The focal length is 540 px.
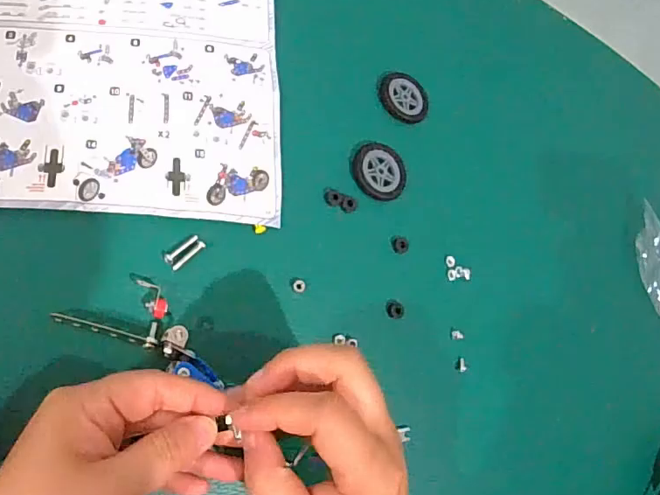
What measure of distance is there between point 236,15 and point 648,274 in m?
0.429

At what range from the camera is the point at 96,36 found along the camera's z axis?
28.8cm

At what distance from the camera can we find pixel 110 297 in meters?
0.261

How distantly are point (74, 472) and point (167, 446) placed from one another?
1.59 inches

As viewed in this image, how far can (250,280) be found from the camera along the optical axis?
0.297 meters

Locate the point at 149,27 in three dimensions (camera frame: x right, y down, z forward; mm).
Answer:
(-101, -140, 303)

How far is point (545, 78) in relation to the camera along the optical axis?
44.8 cm

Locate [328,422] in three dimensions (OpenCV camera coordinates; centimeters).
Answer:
(0.1, 6.8, 20.5)

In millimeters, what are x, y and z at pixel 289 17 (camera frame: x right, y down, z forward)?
(-17, -157, 347)

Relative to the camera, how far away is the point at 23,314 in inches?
9.32

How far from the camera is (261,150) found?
312 mm

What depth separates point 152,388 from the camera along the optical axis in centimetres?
21.1

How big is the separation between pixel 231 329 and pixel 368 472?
0.386ft

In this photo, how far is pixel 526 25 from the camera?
1.492 ft

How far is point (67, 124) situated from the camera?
26.8 centimetres
